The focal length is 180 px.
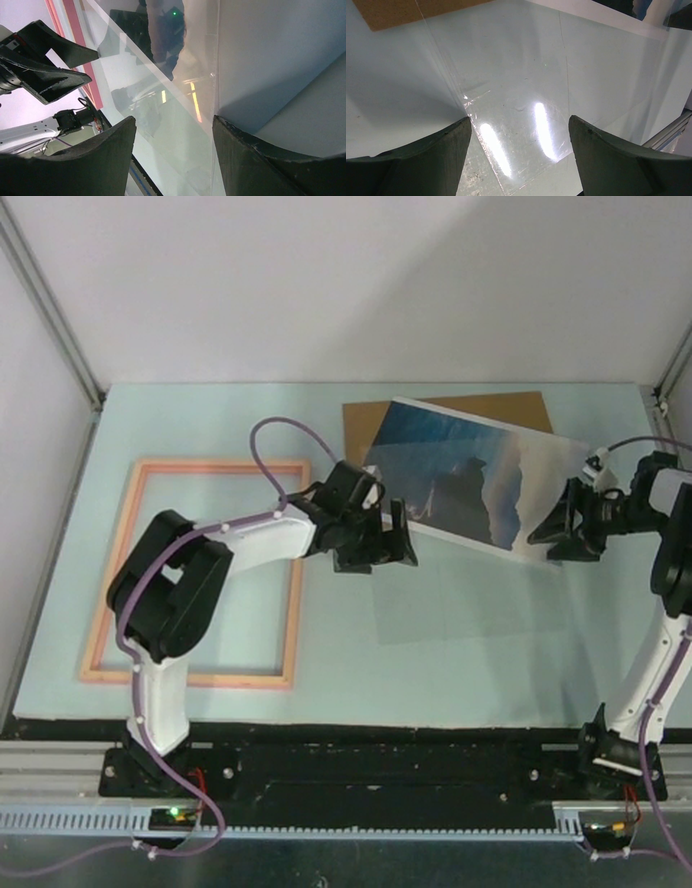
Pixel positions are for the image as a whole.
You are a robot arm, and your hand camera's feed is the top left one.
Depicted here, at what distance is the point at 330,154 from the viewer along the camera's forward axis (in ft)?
0.292

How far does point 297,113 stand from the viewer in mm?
94

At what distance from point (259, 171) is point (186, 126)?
13.0 cm

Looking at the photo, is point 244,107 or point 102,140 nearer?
point 102,140

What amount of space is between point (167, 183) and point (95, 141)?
0.272 metres

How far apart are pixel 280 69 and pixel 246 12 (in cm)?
3.6

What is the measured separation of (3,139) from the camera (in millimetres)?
500

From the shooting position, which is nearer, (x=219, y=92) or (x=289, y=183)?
(x=289, y=183)

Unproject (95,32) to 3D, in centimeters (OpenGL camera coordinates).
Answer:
(-15.1, 12.8, -33.4)

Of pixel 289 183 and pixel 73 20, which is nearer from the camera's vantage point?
pixel 289 183

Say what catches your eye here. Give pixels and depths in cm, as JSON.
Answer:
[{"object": "sheet", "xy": [183, 134], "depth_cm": 20.7}]

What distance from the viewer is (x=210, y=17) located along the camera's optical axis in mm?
113

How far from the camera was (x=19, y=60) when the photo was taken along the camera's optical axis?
248 mm

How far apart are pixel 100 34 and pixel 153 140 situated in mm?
211

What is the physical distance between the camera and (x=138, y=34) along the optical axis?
200mm

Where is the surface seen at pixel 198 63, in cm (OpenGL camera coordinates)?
(1.9, 2.8, -14.0)

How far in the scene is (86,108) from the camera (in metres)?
0.712

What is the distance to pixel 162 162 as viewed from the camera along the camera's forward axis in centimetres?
30.4
